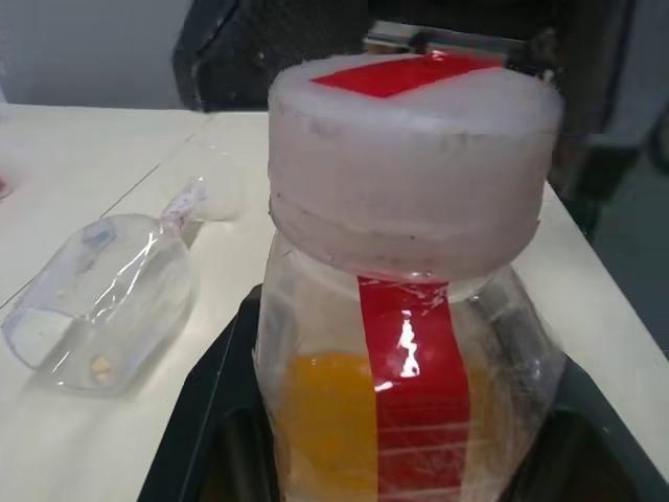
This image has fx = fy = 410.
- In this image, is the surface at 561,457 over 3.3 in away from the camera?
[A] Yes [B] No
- [B]
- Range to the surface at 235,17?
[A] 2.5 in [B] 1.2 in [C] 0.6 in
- [A]
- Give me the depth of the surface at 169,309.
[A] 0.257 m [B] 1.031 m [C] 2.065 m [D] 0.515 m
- [A]
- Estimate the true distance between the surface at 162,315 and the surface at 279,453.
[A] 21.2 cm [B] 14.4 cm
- [A]
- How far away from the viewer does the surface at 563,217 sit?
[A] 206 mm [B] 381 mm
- [B]
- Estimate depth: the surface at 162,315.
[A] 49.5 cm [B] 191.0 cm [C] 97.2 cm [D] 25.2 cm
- [D]
